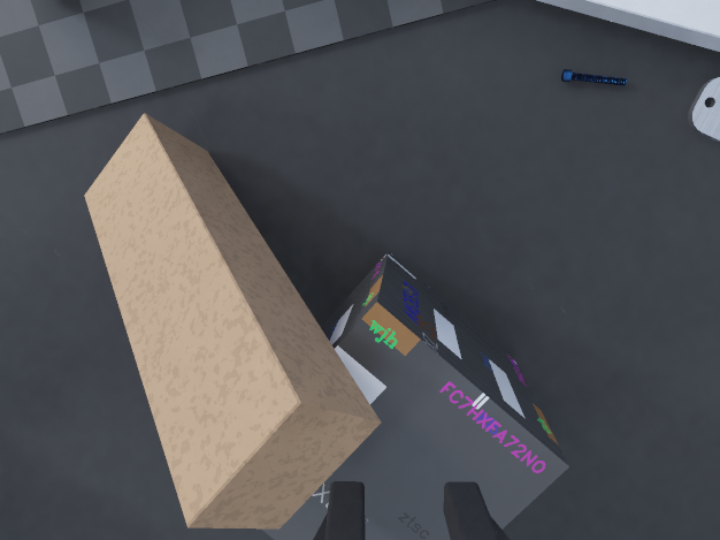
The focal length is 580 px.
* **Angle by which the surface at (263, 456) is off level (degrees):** 44
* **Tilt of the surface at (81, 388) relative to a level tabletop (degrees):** 0
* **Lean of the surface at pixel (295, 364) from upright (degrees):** 0
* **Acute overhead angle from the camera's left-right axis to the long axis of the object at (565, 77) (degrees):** 6
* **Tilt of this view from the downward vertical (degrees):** 12
